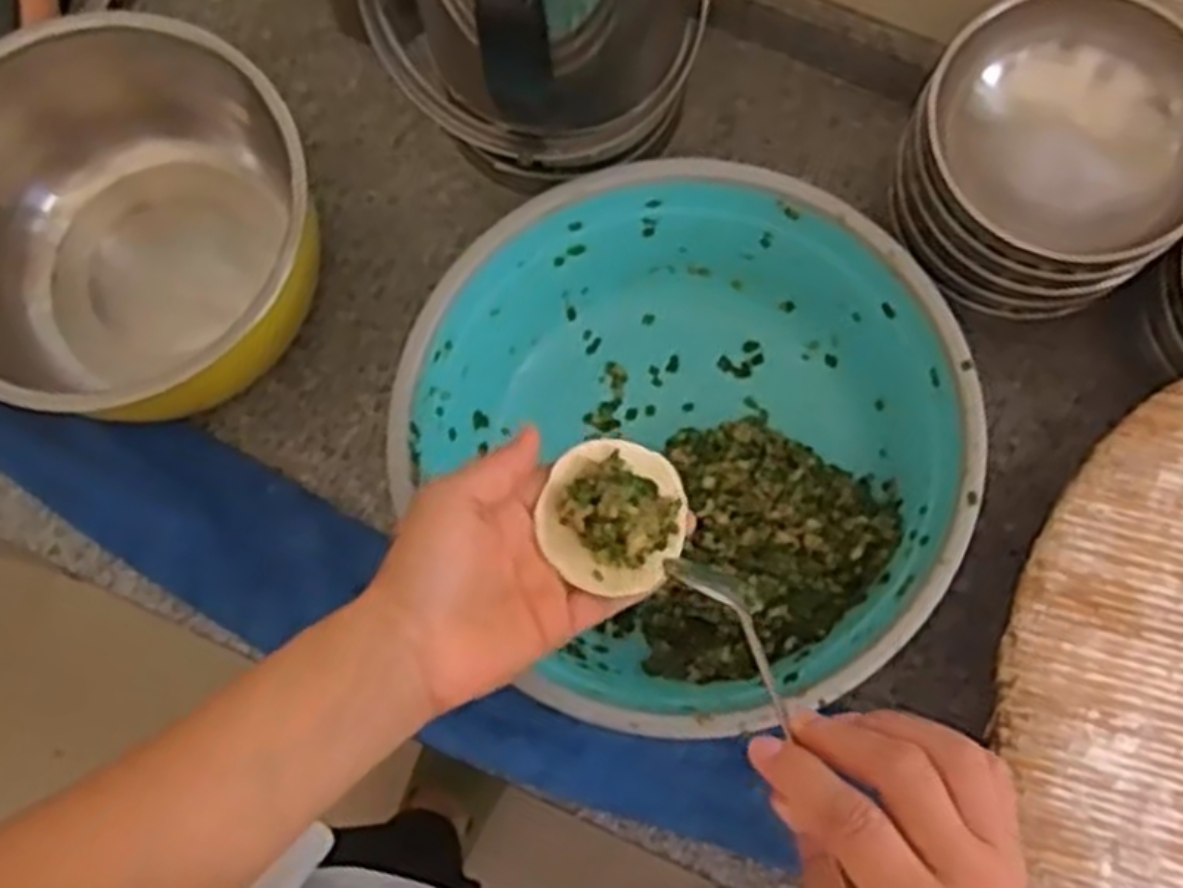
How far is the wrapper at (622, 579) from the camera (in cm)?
51.4
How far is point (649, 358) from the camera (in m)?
0.571
